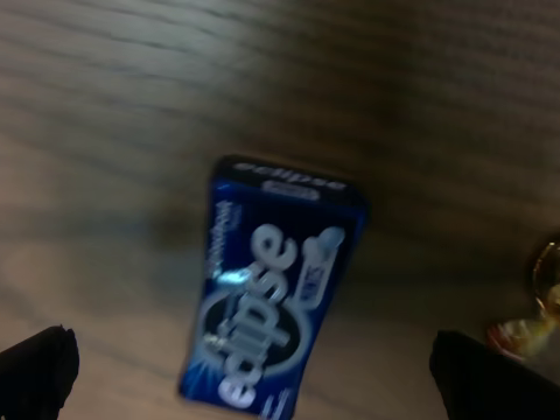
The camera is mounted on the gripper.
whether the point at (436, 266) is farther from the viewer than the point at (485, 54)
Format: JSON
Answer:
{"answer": true}
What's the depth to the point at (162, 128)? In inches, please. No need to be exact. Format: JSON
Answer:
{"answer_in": 4}
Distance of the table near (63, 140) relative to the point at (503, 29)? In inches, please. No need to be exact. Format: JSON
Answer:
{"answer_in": 5}
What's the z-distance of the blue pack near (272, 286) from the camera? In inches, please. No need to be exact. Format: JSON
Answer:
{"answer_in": 4}
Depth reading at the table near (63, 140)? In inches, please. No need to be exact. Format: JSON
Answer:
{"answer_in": 4}
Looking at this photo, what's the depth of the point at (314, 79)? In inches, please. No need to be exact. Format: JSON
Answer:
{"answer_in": 4}
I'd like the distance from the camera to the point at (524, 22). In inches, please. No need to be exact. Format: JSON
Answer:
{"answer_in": 4}
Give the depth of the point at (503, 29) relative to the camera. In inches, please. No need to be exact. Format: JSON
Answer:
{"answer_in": 4}
